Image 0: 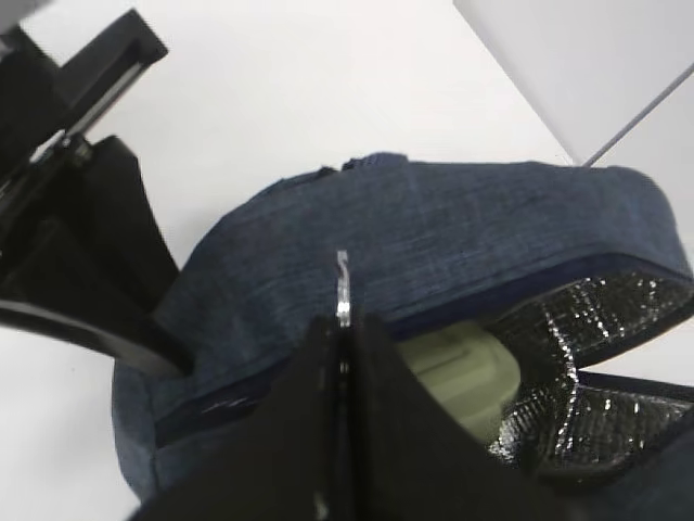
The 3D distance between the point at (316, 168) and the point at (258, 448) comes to 38.1cm.
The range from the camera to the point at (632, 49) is 46.6cm.
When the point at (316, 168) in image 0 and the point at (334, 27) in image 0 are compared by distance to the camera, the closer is the point at (316, 168) in image 0.
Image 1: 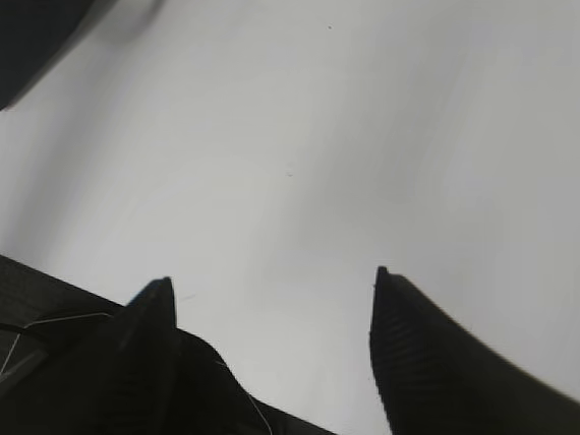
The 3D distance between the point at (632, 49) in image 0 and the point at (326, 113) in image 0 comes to 27.2cm.
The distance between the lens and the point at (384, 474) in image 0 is 6.4cm.
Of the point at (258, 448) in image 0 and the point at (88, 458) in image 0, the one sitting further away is the point at (88, 458) in image 0.
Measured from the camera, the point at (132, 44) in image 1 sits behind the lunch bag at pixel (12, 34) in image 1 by 6.5cm.
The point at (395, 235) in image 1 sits 38.3cm from the camera.
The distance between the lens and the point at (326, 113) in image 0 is 47.9cm.
